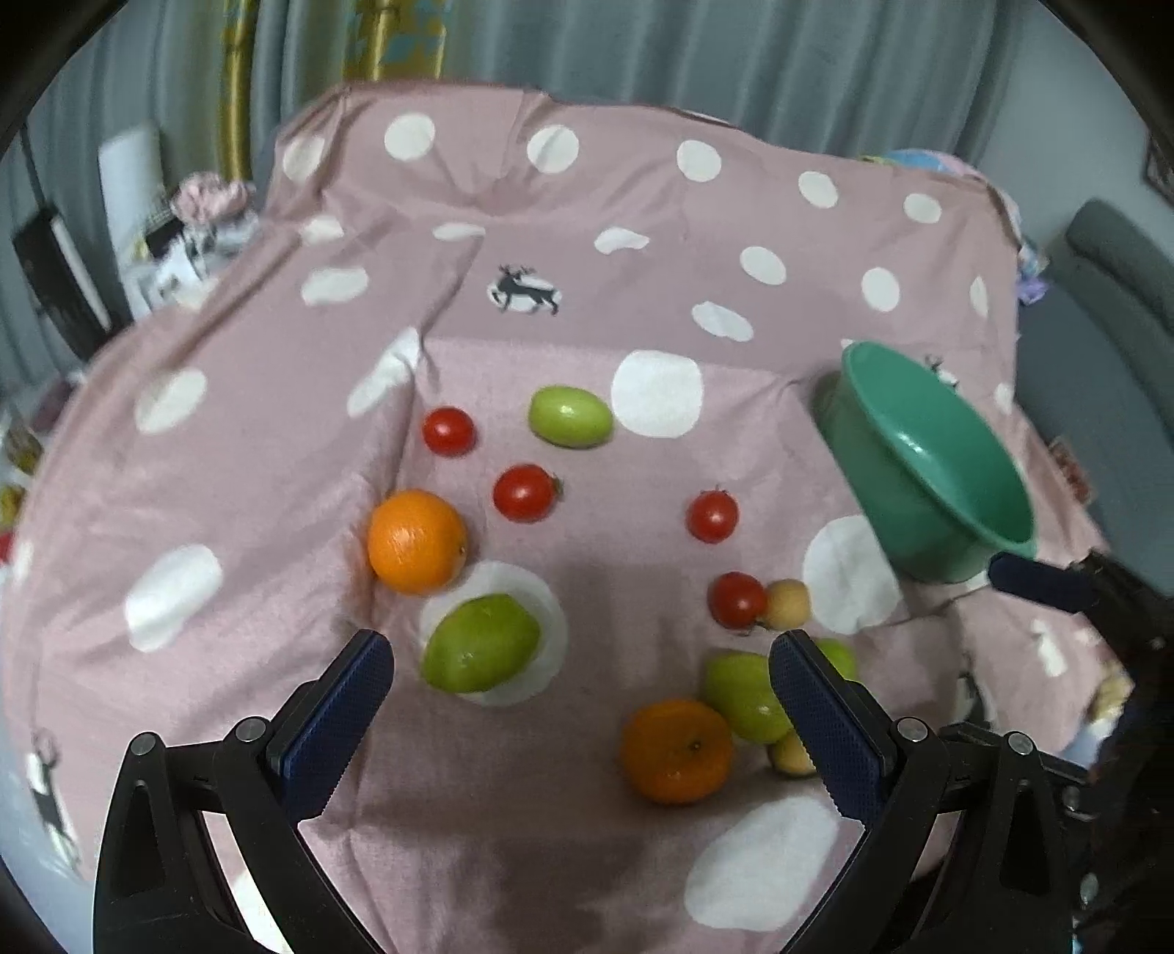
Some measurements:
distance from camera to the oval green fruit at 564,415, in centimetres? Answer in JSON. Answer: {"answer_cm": 26}
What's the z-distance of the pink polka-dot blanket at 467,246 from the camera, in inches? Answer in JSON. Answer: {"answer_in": 17}
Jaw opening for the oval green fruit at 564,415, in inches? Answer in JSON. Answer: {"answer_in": 2}
